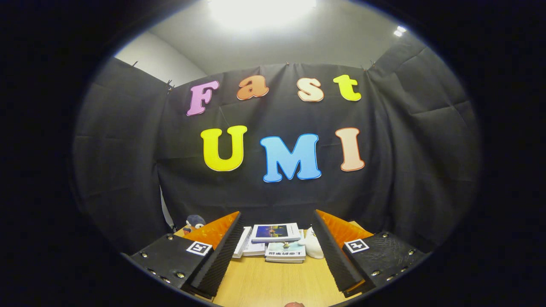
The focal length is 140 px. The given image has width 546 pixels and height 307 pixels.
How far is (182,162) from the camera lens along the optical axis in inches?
33.69

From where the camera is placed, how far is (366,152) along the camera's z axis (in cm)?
76.3

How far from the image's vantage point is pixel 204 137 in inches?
33.79

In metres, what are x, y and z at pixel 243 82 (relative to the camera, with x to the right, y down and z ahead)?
(-0.246, -0.651, 0.880)

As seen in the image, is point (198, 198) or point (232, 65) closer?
point (198, 198)

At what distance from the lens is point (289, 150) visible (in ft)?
2.68

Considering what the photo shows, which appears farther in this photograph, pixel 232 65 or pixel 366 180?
pixel 232 65

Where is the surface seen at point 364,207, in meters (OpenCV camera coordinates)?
(0.580, 0.364, 0.744)

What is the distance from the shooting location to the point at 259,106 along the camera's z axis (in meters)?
0.85

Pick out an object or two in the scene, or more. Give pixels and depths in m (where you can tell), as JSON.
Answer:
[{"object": "wooden table", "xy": [273, 286]}, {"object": "plush toy", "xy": [194, 221], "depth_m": 0.491}]

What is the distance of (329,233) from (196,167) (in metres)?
0.96

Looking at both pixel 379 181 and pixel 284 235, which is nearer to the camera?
pixel 284 235

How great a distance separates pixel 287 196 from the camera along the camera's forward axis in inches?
31.36

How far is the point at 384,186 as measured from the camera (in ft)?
2.32

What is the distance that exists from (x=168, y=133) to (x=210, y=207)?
0.76 meters

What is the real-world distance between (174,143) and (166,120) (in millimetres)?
289

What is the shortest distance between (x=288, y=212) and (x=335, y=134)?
61.8cm

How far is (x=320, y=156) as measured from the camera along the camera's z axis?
0.80m
